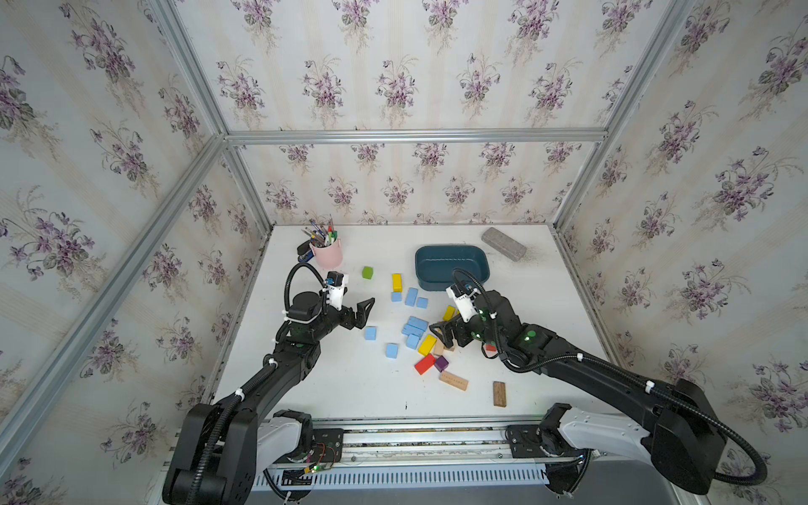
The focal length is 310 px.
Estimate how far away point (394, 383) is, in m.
0.85
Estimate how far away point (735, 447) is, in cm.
63.3
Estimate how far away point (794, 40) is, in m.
0.54
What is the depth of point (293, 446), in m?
0.61
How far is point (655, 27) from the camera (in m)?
0.77
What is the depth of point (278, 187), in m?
1.13
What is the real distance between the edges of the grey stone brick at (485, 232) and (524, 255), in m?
0.17
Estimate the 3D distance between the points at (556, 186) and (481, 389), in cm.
78.0
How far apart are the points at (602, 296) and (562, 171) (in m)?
0.45
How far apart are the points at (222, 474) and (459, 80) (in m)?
1.00
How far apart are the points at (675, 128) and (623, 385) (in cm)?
68.9
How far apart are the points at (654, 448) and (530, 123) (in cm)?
87.3
